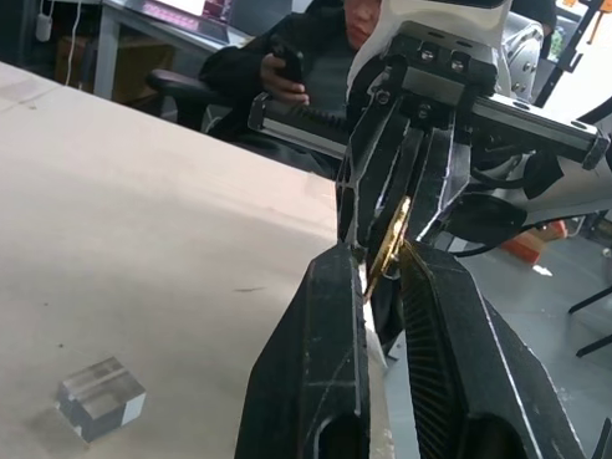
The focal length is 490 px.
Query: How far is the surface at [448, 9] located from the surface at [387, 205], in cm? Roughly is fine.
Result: 9 centimeters
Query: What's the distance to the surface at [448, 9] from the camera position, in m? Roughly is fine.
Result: 0.16 meters
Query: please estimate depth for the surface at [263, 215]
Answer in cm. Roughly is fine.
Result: 50 centimeters
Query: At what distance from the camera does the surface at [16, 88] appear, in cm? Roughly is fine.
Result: 55 centimeters
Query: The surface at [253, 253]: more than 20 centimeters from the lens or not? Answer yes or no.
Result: yes
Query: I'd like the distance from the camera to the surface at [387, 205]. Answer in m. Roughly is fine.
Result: 0.12 meters
